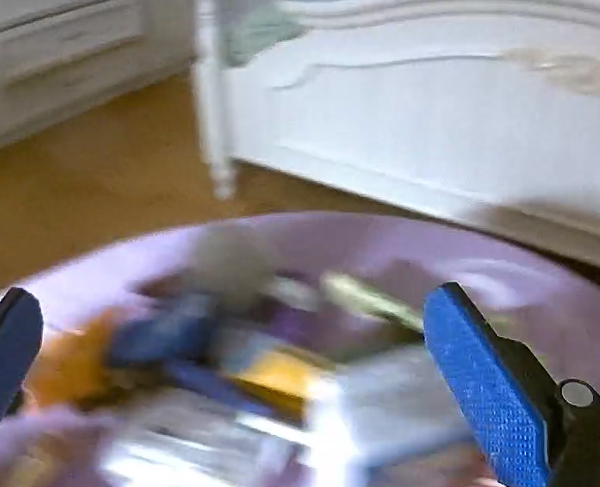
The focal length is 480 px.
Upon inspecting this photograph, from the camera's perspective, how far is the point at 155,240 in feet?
1.303

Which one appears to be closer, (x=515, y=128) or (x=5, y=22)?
(x=515, y=128)

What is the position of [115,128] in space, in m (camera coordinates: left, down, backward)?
(0.837, -0.517, -2.030)

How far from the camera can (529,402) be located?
7.8cm

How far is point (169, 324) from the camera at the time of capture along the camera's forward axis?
0.920 ft

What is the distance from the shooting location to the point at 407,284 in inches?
13.82

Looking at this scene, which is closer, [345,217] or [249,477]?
[249,477]

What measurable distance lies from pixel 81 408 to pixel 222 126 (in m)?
1.168

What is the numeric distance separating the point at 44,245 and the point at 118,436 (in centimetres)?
125.7

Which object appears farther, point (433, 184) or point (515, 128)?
point (433, 184)

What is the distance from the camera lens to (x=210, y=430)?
9.39 inches

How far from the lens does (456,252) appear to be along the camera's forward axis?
0.373 meters

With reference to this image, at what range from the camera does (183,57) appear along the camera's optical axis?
2.597m

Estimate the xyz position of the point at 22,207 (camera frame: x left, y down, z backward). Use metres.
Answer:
(0.962, -0.099, -1.471)

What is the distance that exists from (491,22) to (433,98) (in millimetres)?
220

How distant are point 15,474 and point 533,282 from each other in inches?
14.58

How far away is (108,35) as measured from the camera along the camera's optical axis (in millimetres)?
2075
